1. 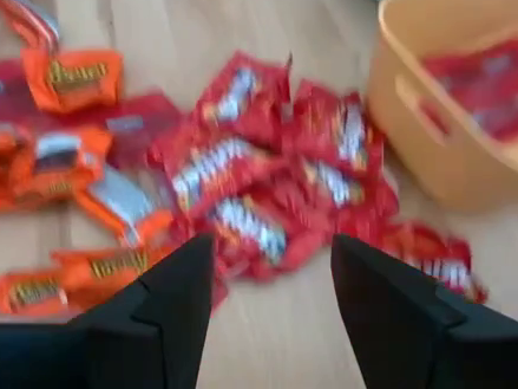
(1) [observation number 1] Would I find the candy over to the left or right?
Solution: left
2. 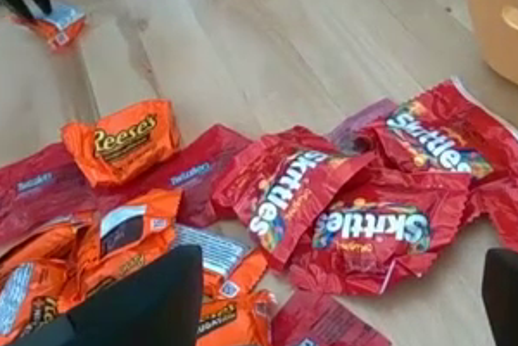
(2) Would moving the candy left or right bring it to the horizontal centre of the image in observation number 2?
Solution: left
